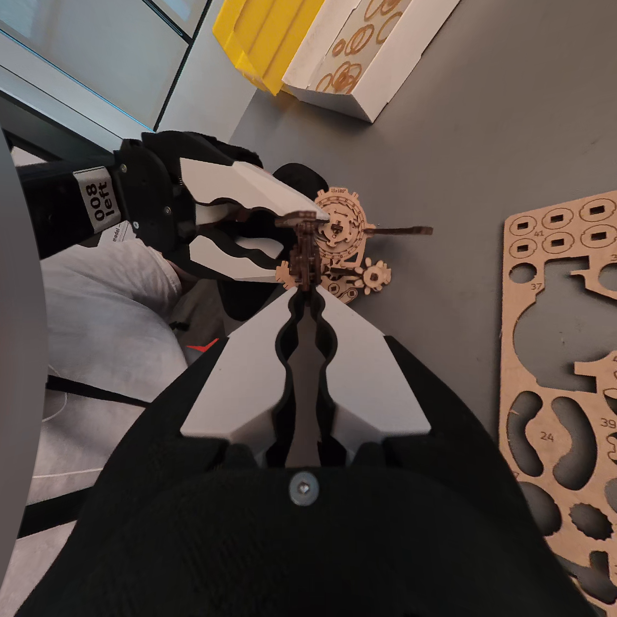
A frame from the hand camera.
What's the distance to pixel [569, 72] from the camera position? Report lengths in centimeters. Round it. Answer: 13 centimetres.
need distance pixel [577, 582] to pixel [569, 72]
Report lengths in centimeters. Round it. Answer: 22 centimetres.
What's the distance from my viewpoint to pixel [513, 193]? Report lengths in centimeters. Round it. Answer: 14 centimetres.
Which of pixel [204, 11] and pixel [460, 53] is at the front, depth-wise? Answer: Pixel [460, 53].
Which object lies further away from the lens, pixel [432, 94] or pixel [577, 582]? Answer: Pixel [432, 94].
